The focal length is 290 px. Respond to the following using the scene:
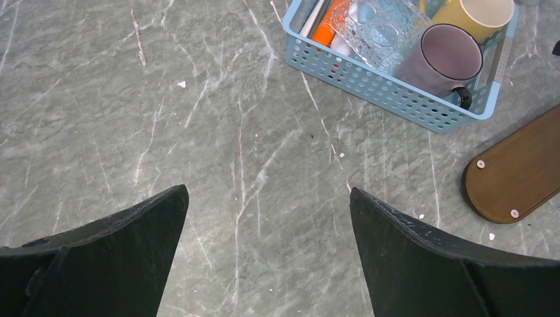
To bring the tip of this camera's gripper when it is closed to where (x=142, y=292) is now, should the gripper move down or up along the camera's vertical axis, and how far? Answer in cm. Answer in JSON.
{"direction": "down", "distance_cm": 3.0}

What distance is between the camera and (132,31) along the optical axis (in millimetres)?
441

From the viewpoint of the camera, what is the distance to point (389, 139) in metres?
0.431

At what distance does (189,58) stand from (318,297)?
39.1cm

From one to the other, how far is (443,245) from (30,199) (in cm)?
46.9

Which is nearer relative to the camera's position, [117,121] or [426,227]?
[426,227]

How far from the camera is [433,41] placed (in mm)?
384

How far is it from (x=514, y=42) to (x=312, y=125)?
1.330 feet

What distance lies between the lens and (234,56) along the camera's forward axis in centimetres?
44.5

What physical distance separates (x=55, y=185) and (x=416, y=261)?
44.7 centimetres

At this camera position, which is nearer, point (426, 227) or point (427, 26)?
point (426, 227)

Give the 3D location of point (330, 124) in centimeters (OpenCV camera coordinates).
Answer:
(7.7, -5.4, 42.9)

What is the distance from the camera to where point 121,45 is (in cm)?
43.3

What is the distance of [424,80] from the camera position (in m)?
0.376

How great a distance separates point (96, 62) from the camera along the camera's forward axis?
423 mm

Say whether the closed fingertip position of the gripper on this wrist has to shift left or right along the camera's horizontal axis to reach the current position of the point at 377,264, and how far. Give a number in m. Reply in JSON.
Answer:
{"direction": "right", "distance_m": 0.043}

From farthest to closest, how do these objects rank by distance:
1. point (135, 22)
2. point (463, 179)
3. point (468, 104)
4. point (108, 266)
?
point (135, 22), point (463, 179), point (468, 104), point (108, 266)

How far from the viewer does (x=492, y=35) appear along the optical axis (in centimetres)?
42.4

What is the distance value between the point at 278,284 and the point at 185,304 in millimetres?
118

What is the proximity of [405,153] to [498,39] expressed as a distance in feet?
0.683

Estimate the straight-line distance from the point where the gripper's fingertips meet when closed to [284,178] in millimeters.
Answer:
254

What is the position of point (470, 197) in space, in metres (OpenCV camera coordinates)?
(0.265, 0.051, 0.391)

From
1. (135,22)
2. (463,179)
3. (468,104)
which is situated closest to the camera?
(468,104)

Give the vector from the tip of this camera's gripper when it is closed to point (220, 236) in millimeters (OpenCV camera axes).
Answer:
(-71, 83, 226)

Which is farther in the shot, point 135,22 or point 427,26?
point 135,22

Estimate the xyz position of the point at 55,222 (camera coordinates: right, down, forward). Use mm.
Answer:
(-287, 80, 362)

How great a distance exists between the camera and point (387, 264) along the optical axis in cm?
9.8
